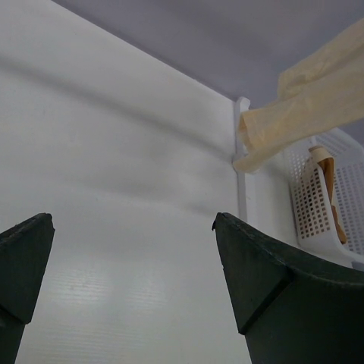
Input: Give me the side offset to the distant underwear at pixel (x=325, y=84), measured from the fingertips. [meters] A rough figure will do. Tell me briefly.
Output: Close to 0.23 m right.
Input: With 0.6 m more along my pointing direction, would I still be short of the distant underwear at pixel (x=325, y=84)?
Output: No.
